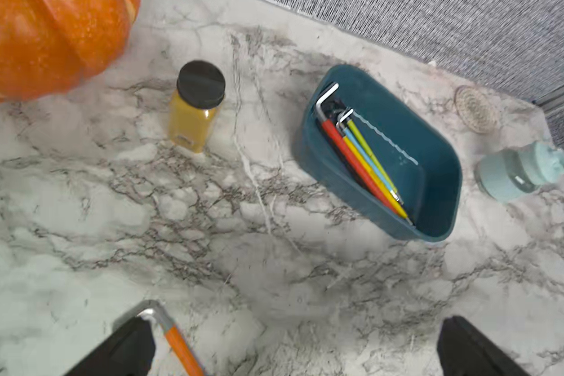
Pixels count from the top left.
Which way should you move, and how far in each direction, so you point directly at the black cap at pixel column 201, row 82? 0.080 m left, 0.023 m up
What is the remaining forward travel for the fingers to reach the black cap at pixel column 201, row 82? 0.211 m
